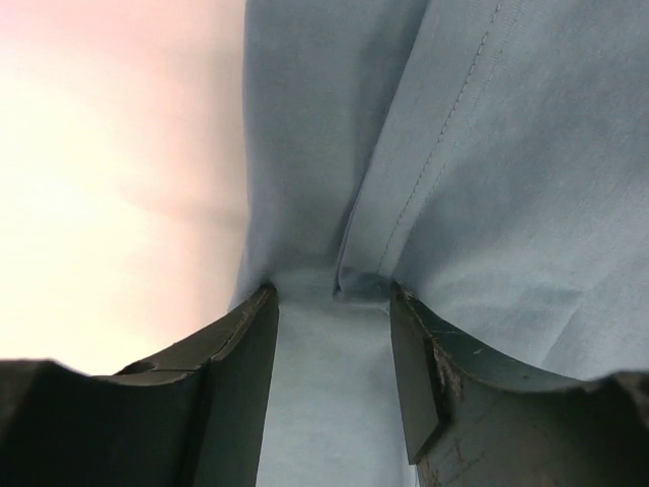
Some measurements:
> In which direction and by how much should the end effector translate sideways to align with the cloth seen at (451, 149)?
Right by 38 millimetres.
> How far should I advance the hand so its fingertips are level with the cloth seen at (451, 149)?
Roughly 24 millimetres.
